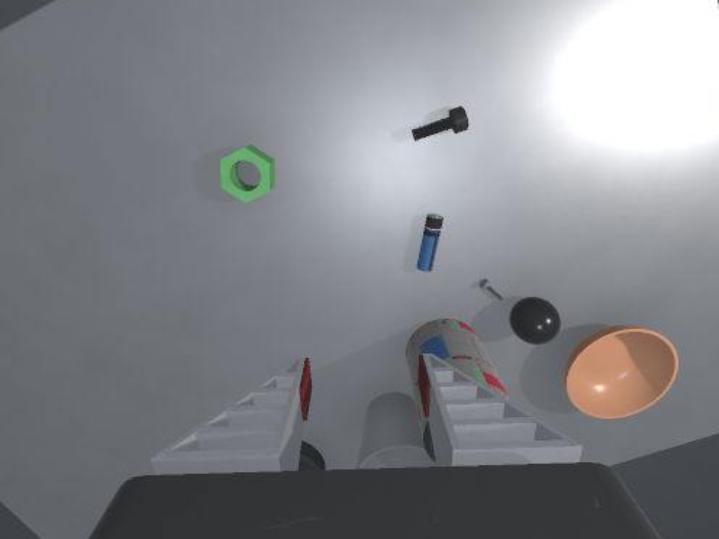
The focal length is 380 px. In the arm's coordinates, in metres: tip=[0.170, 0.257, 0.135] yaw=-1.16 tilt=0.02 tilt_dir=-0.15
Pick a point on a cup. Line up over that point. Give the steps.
Cup: pixel (392, 432)
Going straight down, the gripper lands at: (358, 212)
Offset right in the picture ≈ 0.021 m
Offset up in the picture ≈ -0.189 m
Picture right, in the arm's axes = (cos(yaw), sin(yaw)) = (cos(-1.16), sin(-1.16)) = (0.399, -0.917)
Picture up, in the arm's axes = (-sin(yaw), cos(yaw)) = (0.917, 0.399)
Move = offset right × picture right + offset up × picture up = 0.021 × (0.399, -0.917) + (-0.189) × (0.917, 0.399) = (-0.165, -0.095) m
New position = tip + move = (0.170, 0.257) + (-0.165, -0.095) = (0.005, 0.162) m
Distance to move = √((-0.165)² + (-0.095)²) = 0.190 m
Already lined up (within 0.02 m)? 0.190 ≥ 0.02, so no
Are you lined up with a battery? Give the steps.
Battery: pixel (429, 242)
Going straight down, the gripper lands at: (358, 212)
Offset right in the picture ≈ 0.061 m
Offset up in the picture ≈ -0.026 m
Picture right, in the arm's axes = (cos(yaw), sin(yaw)) = (cos(-1.16), sin(-1.16)) = (0.399, -0.917)
Picture up, in the arm's axes = (-sin(yaw), cos(yaw)) = (0.917, 0.399)
Move = offset right × picture right + offset up × picture up = 0.061 × (0.399, -0.917) + (-0.026) × (0.917, 0.399) = (0.000, -0.066) m
New position = tip + move = (0.170, 0.257) + (0.000, -0.066) = (0.170, 0.191) m
Distance to move = √(0.000² + (-0.066)²) = 0.066 m
Lined up (within 0.02 m)? 0.066 ≥ 0.02, so no
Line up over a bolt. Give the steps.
Bolt: pixel (445, 123)
Going straight down, the gripper lands at: (358, 212)
Offset right in the picture ≈ 0.071 m
Offset up in the picture ≈ 0.072 m
Picture right, in the arm's axes = (cos(yaw), sin(yaw)) = (cos(-1.16), sin(-1.16)) = (0.399, -0.917)
Picture up, in the arm's axes = (-sin(yaw), cos(yaw)) = (0.917, 0.399)
Move = offset right × picture right + offset up × picture up = 0.071 × (0.399, -0.917) + 0.072 × (0.917, 0.399) = (0.094, -0.036) m
New position = tip + move = (0.170, 0.257) + (0.094, -0.036) = (0.264, 0.221) m
Distance to move = √(0.094² + (-0.036)²) = 0.101 m
Already lined up (within 0.02 m)? 0.101 ≥ 0.02, so no
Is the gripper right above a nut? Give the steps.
Nut: pixel (238, 183)
Going straight down, the gripper lands at: (358, 212)
Offset right in the picture ≈ -0.098 m
Offset up in the picture ≈ 0.032 m
Picture right, in the arm's axes = (cos(yaw), sin(yaw)) = (cos(-1.16), sin(-1.16)) = (0.399, -0.917)
Picture up, in the arm's axes = (-sin(yaw), cos(yaw)) = (0.917, 0.399)
Move = offset right × picture right + offset up × picture up = -0.098 × (0.399, -0.917) + 0.032 × (0.917, 0.399) = (-0.010, 0.103) m
New position = tip + move = (0.170, 0.257) + (-0.010, 0.103) = (0.160, 0.360) m
Distance to move = √((-0.010)² + 0.103²) = 0.103 m
Lined up (within 0.02 m)? 0.103 ≥ 0.02, so no
